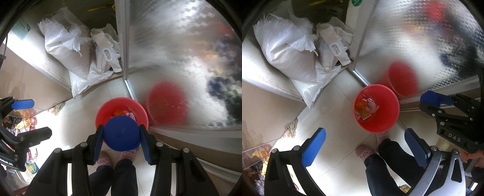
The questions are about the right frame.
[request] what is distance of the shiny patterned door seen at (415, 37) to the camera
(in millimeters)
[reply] roughly 160 millimeters
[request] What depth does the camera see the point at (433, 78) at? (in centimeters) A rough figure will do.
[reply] roughly 21 centimeters
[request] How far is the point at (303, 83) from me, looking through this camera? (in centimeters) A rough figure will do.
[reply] roughly 40 centimeters
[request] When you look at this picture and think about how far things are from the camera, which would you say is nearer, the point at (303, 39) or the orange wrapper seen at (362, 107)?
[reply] the point at (303, 39)
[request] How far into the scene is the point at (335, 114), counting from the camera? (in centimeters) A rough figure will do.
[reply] roughly 58 centimeters
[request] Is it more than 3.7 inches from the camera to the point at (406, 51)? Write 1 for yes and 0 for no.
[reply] 1
